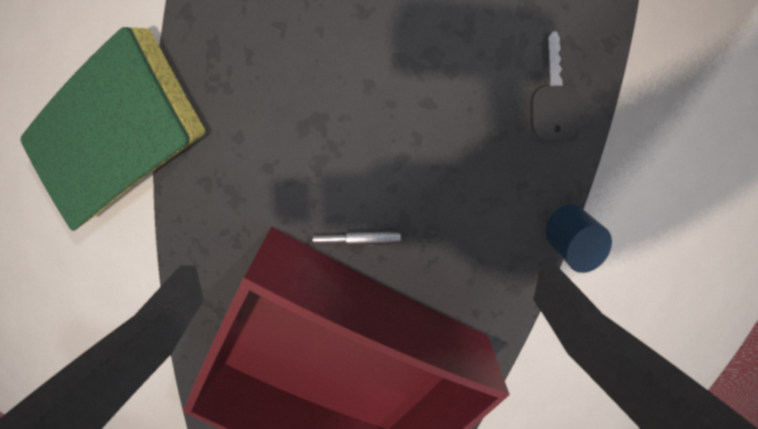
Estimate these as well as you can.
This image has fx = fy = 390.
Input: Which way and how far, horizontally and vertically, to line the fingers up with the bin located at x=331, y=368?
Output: 1.0 in left, then 4.8 in down
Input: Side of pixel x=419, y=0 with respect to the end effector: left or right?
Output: right
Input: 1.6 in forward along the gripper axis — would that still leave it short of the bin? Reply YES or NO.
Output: YES
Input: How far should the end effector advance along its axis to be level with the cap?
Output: 2.5 in
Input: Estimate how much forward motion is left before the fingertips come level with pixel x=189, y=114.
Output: 3.3 in
